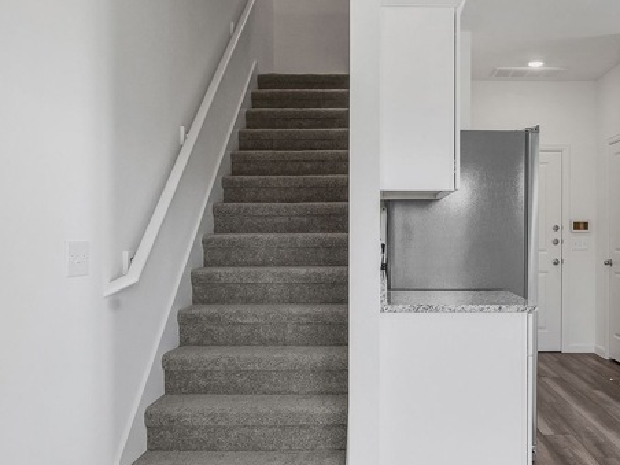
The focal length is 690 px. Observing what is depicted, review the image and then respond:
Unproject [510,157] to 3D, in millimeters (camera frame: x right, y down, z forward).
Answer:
(1108, -414, 3698)

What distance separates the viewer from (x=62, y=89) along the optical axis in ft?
7.92

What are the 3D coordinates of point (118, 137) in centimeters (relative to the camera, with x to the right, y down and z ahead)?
(-75, -37, 290)

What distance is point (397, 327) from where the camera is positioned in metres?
2.73

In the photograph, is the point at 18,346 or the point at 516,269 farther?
the point at 516,269

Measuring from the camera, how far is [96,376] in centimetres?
265

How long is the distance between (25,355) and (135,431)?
0.95 metres

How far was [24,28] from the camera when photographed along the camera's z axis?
2189 millimetres

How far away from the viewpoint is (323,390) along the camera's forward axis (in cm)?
319

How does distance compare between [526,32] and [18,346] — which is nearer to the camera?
[18,346]

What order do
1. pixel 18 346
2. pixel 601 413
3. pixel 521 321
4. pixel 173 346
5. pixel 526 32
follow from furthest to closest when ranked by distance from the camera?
pixel 526 32 → pixel 601 413 → pixel 173 346 → pixel 521 321 → pixel 18 346

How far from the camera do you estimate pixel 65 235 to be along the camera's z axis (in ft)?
7.94

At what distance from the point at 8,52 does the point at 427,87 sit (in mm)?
1604

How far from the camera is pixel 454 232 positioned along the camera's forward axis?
370cm

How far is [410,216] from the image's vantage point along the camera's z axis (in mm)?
3729

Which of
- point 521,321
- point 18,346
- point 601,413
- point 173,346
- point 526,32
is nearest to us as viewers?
point 18,346

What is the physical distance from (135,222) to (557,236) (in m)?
4.84

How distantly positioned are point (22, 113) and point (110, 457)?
1361mm

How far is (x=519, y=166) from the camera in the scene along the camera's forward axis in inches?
145

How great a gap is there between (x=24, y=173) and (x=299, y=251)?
208 cm

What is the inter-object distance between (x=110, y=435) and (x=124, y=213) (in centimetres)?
89

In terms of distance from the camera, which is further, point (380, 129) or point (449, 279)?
point (449, 279)

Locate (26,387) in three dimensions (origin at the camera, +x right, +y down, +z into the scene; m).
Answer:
(-0.83, 0.47, 2.16)
